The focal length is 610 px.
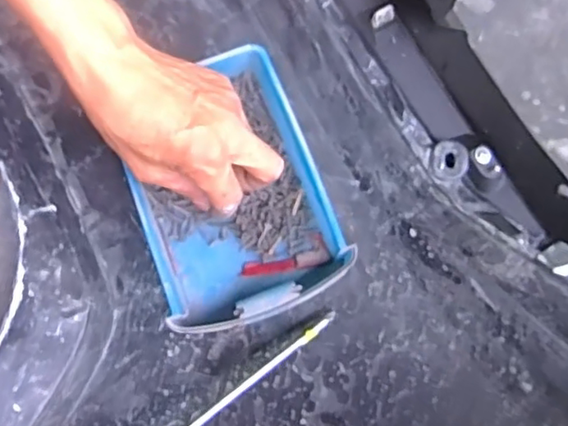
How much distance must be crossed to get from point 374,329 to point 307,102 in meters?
0.188

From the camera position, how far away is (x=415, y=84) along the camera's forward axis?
47.4 cm

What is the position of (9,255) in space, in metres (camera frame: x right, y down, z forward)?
(-0.220, 0.034, 0.477)

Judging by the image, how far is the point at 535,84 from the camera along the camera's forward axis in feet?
1.694

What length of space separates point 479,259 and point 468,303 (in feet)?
0.105

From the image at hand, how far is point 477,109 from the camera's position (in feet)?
1.493

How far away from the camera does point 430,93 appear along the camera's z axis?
47.1 centimetres

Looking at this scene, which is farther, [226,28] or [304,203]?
[226,28]

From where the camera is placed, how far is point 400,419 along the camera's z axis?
0.424 m

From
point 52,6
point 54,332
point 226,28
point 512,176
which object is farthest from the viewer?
point 226,28

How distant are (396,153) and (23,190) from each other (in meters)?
0.278

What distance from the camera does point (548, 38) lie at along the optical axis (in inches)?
20.61

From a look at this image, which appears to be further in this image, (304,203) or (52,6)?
(304,203)

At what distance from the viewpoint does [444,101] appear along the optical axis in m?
0.468

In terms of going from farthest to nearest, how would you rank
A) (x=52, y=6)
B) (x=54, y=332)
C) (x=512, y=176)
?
(x=512, y=176)
(x=54, y=332)
(x=52, y=6)

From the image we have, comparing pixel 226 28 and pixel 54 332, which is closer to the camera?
pixel 54 332

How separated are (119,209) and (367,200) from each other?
7.64 inches

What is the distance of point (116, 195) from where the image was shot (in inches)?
18.71

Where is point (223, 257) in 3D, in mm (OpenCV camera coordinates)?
(-45, 33, 456)

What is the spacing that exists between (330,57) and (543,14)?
0.629 feet

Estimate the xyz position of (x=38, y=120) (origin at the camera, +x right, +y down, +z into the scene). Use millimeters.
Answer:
(-203, -77, 493)

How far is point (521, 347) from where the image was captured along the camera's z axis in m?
0.423

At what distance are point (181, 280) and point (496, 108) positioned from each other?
25.7 centimetres
